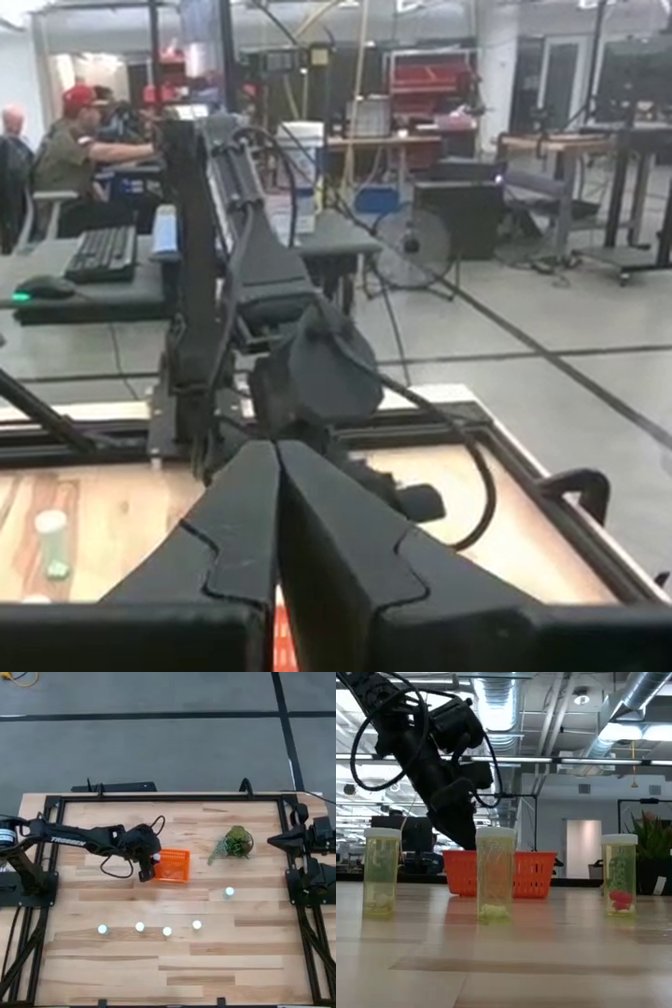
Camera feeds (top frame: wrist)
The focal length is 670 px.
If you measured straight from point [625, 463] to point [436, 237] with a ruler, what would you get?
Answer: approx. 2.27 m
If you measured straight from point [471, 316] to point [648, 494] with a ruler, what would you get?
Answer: approx. 1.83 m
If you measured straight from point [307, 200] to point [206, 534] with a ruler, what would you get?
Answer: approx. 1.55 m
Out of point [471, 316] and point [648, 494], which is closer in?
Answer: point [648, 494]
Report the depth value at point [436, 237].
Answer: approx. 4.60 m
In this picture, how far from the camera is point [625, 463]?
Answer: approx. 2.66 m
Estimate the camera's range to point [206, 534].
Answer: approx. 0.07 m
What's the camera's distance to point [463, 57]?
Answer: approx. 4.41 m
